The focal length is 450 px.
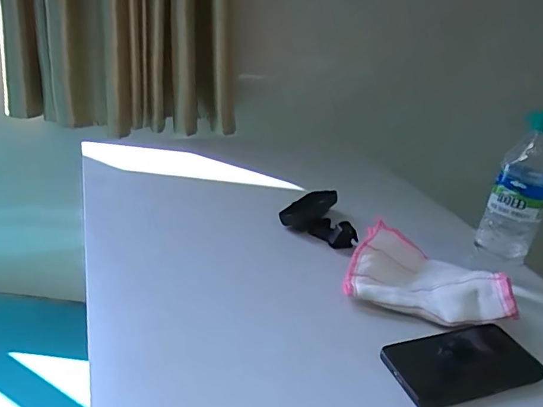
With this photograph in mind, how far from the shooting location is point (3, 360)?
1.276 metres

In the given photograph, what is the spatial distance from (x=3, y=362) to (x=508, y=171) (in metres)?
1.373

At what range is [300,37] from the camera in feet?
4.406

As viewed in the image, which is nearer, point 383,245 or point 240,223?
point 383,245

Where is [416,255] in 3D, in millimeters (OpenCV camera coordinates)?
(191, 68, 617)

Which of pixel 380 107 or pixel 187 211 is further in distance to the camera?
pixel 380 107

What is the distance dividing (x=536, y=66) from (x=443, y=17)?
0.317m

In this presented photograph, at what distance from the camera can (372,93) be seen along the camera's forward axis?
149.4 cm

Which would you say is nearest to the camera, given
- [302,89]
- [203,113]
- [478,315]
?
[478,315]

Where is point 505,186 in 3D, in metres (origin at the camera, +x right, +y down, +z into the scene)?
(0.275, -0.020, 0.560)

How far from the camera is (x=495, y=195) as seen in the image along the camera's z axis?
0.566 m

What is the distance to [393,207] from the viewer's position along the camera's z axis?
1519 mm

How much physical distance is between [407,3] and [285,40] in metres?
0.348

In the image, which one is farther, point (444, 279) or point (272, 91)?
point (272, 91)

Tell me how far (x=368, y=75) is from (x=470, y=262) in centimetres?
98.5

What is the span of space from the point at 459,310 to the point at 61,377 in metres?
1.212

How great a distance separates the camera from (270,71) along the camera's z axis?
1459mm

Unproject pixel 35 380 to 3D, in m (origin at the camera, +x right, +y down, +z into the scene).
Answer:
(-0.675, 0.508, 1.256)

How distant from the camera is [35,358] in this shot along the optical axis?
1.302 m

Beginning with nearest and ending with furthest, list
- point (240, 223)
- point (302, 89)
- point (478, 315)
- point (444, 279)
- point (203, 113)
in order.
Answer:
point (478, 315) < point (444, 279) < point (240, 223) < point (203, 113) < point (302, 89)

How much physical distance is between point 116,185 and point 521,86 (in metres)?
1.255

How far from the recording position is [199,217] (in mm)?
702

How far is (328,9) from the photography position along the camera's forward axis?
130.1cm
